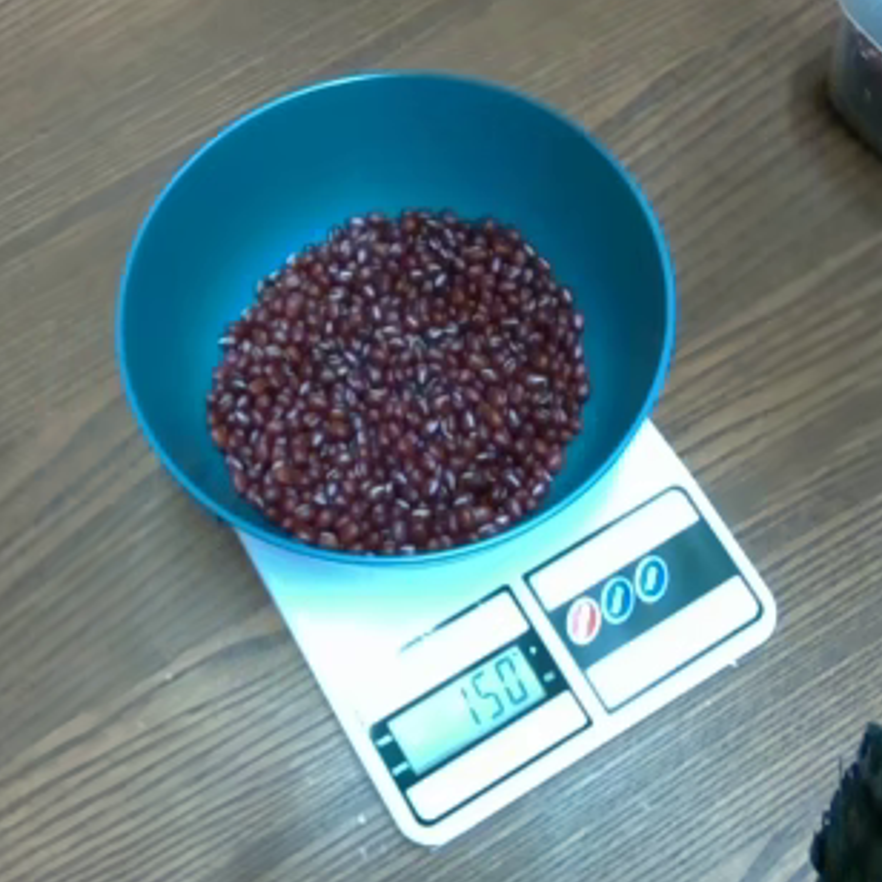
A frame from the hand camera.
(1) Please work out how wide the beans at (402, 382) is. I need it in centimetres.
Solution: 12.9 cm.
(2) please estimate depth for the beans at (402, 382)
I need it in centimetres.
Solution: 32.1 cm.
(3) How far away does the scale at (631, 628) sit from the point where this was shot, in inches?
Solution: 12.8 in.
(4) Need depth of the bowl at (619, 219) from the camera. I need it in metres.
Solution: 0.295 m.
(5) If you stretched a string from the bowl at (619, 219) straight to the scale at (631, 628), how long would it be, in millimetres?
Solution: 138 mm.
